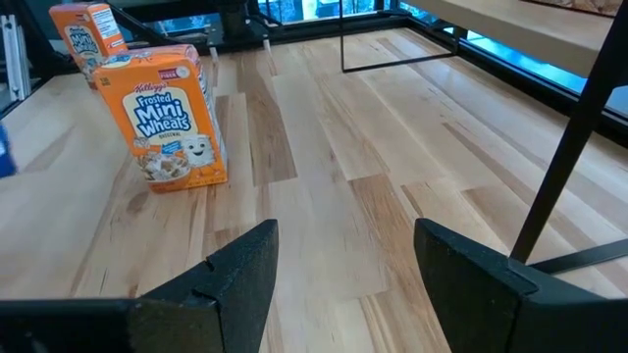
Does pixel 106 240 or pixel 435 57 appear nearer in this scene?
pixel 106 240

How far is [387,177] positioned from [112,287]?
0.241 m

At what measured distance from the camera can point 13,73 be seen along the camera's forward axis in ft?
1.738

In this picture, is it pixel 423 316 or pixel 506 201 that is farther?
pixel 506 201

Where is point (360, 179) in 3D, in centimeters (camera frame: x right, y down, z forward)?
(3.8, 0.3, 30.5)

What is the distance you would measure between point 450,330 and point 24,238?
0.349 metres

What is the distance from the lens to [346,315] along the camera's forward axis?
0.202 meters

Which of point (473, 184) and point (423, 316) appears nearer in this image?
point (423, 316)

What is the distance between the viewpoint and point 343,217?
269 mm

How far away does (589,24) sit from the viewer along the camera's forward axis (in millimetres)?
155

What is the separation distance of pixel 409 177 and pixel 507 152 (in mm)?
111

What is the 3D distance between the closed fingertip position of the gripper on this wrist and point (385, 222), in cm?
15.9

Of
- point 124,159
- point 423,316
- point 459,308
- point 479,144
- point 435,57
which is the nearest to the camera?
point 459,308

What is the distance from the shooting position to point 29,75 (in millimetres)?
591

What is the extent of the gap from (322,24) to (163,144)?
55.2 cm

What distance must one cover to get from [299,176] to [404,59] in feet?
1.155

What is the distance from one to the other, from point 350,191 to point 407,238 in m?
0.070

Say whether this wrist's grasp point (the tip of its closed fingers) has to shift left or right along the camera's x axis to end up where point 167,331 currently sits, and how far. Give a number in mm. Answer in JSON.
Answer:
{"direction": "left", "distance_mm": 32}

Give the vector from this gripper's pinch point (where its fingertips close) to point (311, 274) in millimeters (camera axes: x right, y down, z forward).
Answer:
(-17, 51, 118)

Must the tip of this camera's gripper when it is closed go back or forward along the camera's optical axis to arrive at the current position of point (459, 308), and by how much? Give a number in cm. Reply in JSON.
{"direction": "back", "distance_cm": 3.2}

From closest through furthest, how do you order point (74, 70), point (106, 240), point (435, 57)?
point (106, 240) < point (435, 57) < point (74, 70)

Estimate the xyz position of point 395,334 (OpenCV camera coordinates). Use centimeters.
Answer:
(4.5, 9.5, 19.0)

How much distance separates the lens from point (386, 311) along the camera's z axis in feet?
0.662

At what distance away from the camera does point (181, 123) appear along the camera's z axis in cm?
27.1

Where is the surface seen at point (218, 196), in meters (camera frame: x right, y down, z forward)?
(-0.097, 0.019, 0.300)

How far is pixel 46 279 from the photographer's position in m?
0.238

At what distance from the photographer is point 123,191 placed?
1.035 ft
